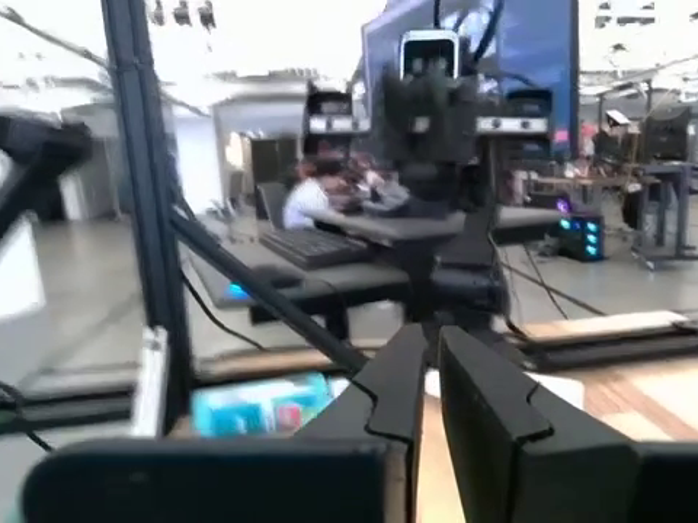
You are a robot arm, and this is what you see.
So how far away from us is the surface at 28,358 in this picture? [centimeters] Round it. About 293 cm from the camera.
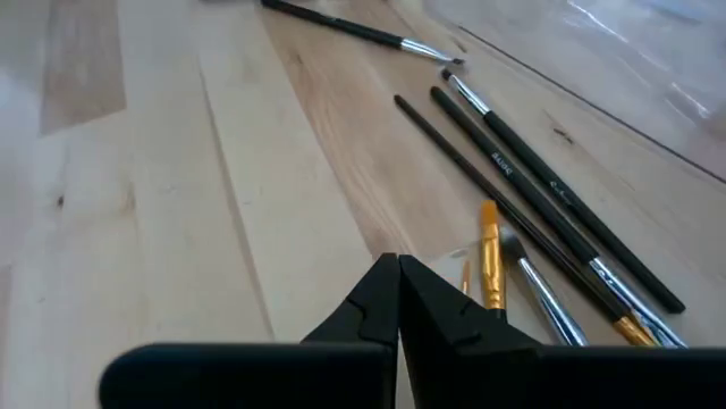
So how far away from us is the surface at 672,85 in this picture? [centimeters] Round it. About 17 cm from the camera.
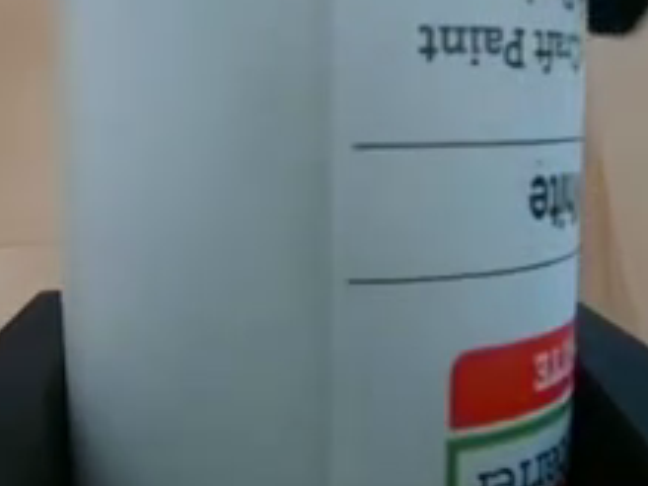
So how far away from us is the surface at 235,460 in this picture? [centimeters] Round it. About 7 cm from the camera.
